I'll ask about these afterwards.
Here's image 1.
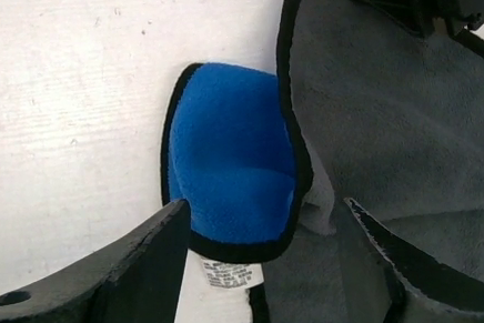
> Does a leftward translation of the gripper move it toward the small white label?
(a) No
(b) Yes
b
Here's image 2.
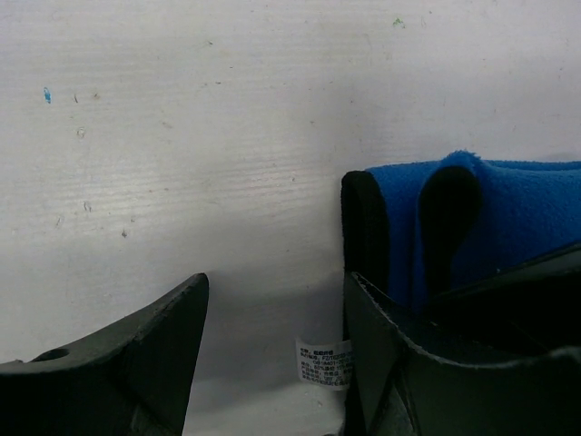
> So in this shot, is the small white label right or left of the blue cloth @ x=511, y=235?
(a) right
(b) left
b
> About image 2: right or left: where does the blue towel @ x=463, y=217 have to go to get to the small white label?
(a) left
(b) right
a
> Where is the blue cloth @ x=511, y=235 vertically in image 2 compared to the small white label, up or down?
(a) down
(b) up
b
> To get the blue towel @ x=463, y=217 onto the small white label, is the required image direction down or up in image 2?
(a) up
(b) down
b
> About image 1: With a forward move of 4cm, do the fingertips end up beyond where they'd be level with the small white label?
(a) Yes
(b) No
a
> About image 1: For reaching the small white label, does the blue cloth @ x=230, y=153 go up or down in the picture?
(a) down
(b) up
a
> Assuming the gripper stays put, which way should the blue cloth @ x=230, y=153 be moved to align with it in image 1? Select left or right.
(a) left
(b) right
b
